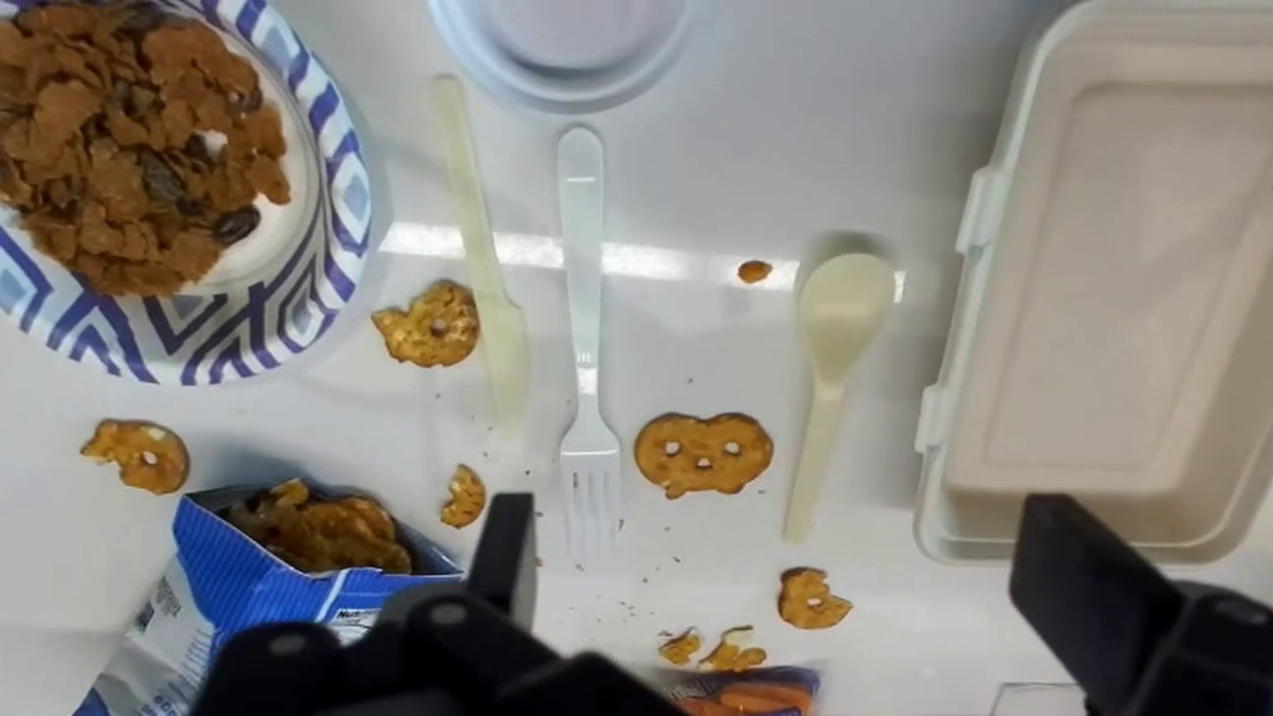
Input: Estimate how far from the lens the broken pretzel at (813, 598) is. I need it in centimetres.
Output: approx. 44.2 centimetres
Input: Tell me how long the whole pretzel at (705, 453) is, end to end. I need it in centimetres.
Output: approx. 6.2 centimetres
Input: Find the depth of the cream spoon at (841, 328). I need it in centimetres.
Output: approx. 36.5 centimetres
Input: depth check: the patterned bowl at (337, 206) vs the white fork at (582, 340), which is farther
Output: the white fork
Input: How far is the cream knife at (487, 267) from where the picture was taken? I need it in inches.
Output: approx. 13.8 inches
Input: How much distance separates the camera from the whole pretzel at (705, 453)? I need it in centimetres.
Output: approx. 39.7 centimetres
